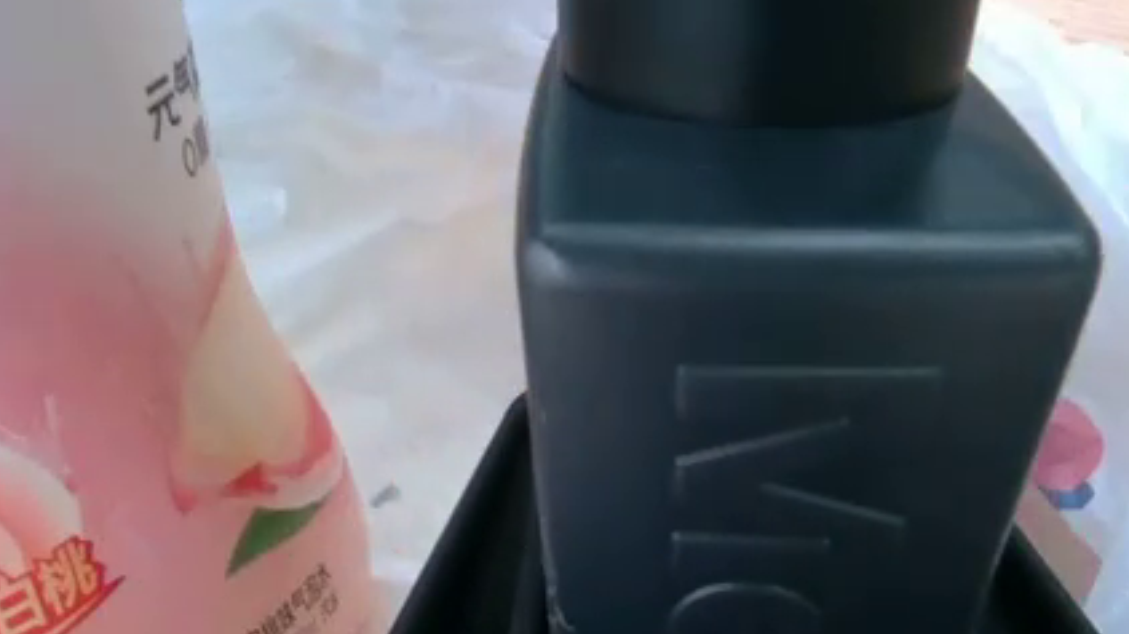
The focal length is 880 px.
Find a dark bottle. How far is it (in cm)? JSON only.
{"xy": [809, 244], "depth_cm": 5.2}
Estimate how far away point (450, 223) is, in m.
0.231
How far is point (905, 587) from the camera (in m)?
0.068
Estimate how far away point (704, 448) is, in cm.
6.0
